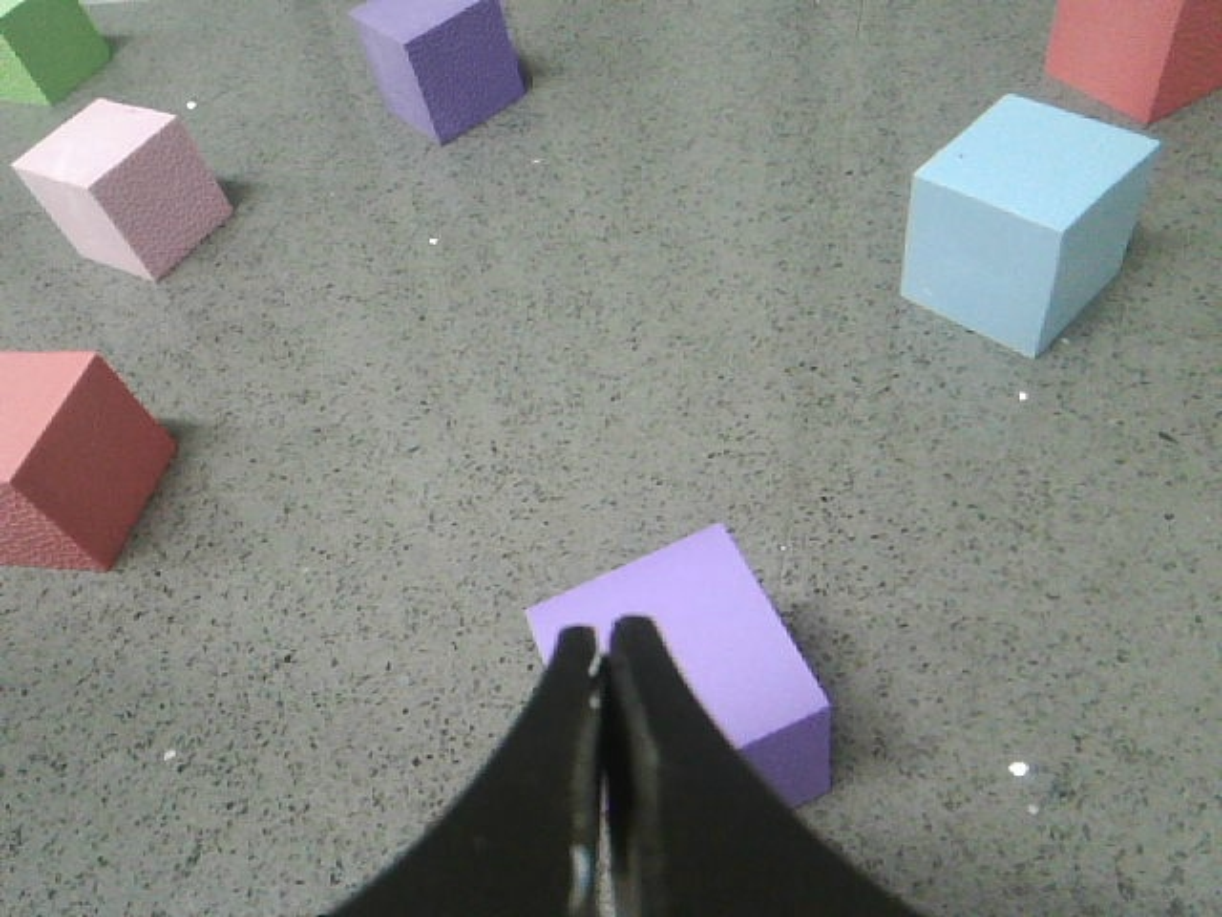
Which direction, right or left, gets the block @ x=1024, y=209 over to the lilac cube @ x=443, y=58?
left

in the photo, does the block @ x=1024, y=209 have to go down or up to get to the lilac cube @ x=443, y=58?
up

The gripper's maximum opening is 0.04 meters. Is the block @ x=1024, y=209 too wide to go between the fingers? True or false?
true

Which way, closer to the camera or farther from it, must the block @ x=1024, y=209 be carried to arrive at the lilac cube @ x=443, y=58?
farther

